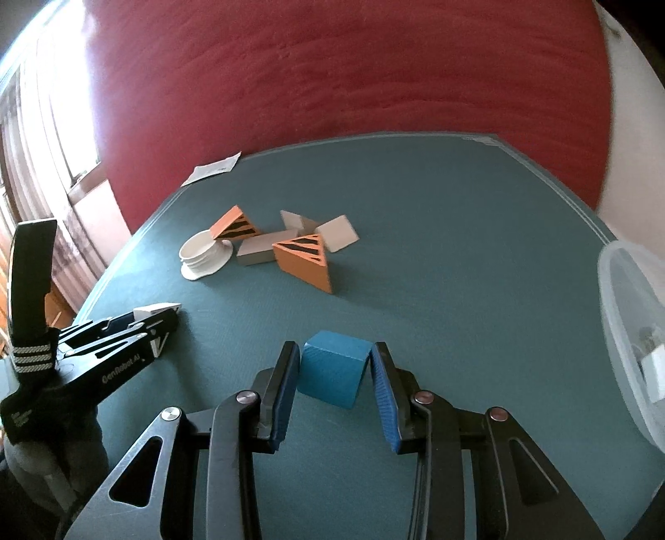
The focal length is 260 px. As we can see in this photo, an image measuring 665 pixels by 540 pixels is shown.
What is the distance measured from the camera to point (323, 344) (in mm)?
112

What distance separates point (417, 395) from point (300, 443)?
0.082m

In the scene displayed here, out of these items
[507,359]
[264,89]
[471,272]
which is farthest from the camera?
[264,89]

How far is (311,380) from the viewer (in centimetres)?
11.0

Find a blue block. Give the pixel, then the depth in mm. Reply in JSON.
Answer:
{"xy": [333, 371], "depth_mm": 107}

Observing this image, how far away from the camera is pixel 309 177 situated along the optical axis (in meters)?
0.345

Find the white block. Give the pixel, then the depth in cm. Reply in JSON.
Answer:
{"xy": [156, 308], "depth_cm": 18.9}

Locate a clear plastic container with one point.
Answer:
(631, 332)

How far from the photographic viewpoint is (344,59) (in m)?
0.339

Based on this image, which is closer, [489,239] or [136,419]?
[136,419]

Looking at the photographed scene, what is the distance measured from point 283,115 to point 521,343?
526mm

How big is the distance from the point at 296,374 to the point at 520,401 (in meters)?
0.121

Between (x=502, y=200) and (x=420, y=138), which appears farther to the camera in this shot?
(x=420, y=138)

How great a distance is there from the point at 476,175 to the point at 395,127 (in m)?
0.228

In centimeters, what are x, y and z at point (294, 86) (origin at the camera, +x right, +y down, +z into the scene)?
(-7.1, -36.9, 38.7)

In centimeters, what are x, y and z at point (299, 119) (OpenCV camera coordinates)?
(-6.3, -31.6, 43.6)

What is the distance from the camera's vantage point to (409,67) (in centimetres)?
33.1

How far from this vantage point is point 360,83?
1.210 feet

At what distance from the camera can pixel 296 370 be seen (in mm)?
106

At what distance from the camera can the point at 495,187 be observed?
9.76 inches

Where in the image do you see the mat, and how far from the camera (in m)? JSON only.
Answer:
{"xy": [436, 270], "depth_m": 0.181}
